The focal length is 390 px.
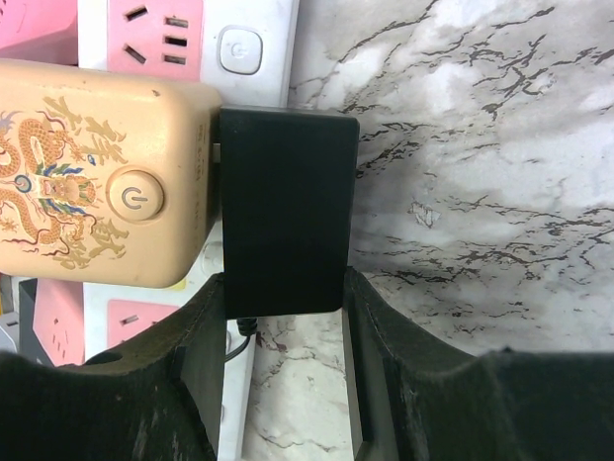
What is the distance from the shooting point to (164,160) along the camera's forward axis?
9.4 cm

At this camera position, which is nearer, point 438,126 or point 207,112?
point 207,112

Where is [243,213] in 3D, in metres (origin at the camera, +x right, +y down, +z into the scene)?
(-0.020, -0.005, 0.123)

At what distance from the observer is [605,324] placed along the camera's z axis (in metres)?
0.12

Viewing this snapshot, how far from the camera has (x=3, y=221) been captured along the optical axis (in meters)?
0.10

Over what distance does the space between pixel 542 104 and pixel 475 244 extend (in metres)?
0.05

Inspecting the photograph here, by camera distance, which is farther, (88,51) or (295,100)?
(295,100)

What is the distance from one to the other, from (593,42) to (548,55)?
0.44 inches

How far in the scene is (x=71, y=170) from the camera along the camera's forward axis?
92 mm

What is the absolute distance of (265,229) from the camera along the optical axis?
0.415 feet

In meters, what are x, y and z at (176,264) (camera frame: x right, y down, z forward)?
(-0.035, 0.009, 0.105)

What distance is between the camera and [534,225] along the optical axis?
0.12 metres

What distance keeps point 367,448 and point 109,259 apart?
84mm

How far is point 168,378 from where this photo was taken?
0.07 m

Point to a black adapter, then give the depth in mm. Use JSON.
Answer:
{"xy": [285, 190], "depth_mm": 123}

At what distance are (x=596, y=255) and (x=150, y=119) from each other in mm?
132

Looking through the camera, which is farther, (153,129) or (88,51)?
(88,51)

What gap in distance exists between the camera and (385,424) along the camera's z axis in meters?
0.08
